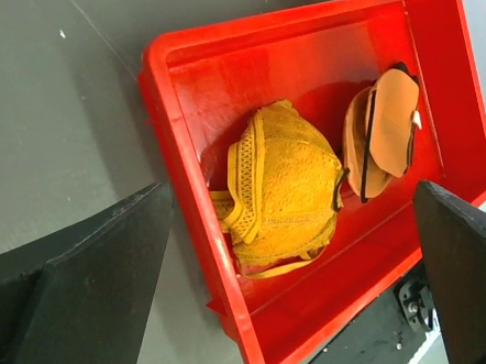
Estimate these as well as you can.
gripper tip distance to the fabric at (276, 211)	244 mm.
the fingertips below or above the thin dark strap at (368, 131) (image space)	Below.
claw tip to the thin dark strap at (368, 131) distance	299 mm.
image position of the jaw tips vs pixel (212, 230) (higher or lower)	Higher.
